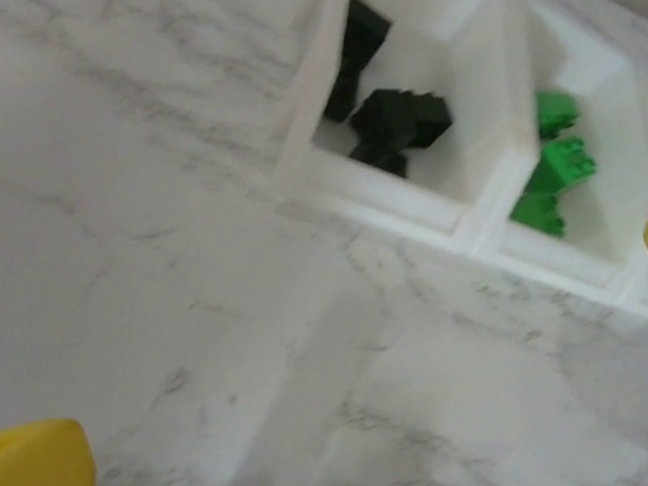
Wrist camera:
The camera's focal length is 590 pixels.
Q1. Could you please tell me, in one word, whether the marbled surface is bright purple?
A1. No, white.

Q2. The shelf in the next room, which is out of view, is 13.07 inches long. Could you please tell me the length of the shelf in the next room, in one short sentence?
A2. The shelf in the next room is 13.07 inches long.

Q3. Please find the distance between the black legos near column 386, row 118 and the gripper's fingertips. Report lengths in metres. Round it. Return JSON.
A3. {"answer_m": 0.27}

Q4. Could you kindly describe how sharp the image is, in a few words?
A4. Slightly blurry and soft.

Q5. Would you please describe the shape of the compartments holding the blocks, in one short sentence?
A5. The compartments are roughly rectangular with open tops.

